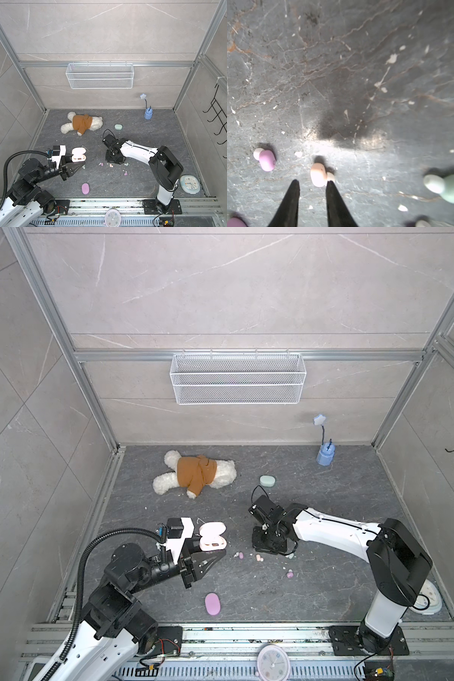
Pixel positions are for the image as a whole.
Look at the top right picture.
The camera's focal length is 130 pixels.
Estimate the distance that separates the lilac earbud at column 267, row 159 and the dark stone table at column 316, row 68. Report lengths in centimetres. Around 9.8 centimetres, point to point.
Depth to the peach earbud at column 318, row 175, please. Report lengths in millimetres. The camera is 121 millimetres from the peach earbud at column 318, row 175.
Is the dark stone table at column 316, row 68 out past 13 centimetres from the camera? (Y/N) N
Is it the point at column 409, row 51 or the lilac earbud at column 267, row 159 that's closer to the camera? The point at column 409, row 51 is closer to the camera.
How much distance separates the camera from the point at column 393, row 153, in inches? About 4.8 inches.
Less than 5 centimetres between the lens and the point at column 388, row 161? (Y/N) N
